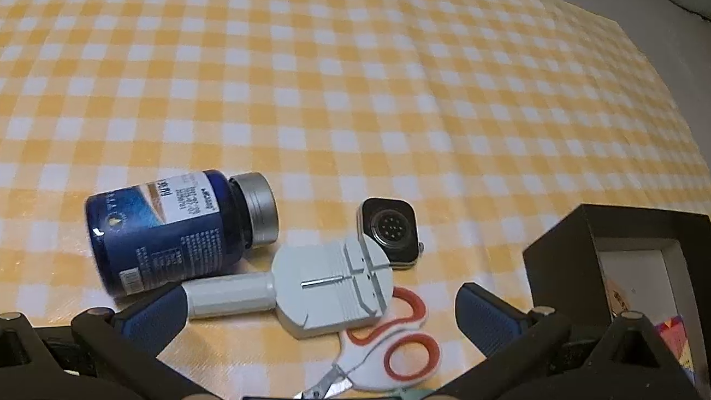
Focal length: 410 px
**Question:** Would the blue jar be in the half of this photo touching the neighbouring image if the neighbour went on the right?
**Answer:** No.

**Question:** To push the blue jar toward the white orange-handled scissors, should I put my hand on the right or left side of the blue jar, as seen from the camera?
**Answer:** Left.

**Question:** Measuring in pixels up from the bottom edge of the photo, is the white orange-handled scissors at a greater height than the blue jar?
**Answer:** No.

